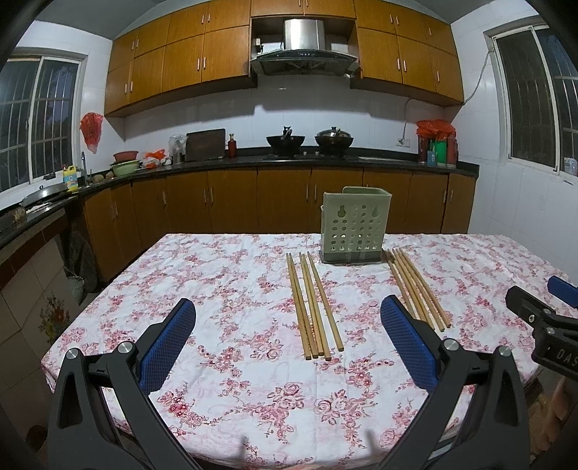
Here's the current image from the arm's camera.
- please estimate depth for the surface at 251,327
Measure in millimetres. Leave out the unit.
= 282
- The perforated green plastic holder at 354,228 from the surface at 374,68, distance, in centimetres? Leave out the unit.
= 175.8
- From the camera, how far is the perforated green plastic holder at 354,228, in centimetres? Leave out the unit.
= 42.0
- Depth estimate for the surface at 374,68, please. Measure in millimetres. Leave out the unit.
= 1364
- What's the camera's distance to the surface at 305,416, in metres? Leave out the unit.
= 0.161
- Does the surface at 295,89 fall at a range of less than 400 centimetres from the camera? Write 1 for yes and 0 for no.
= 1
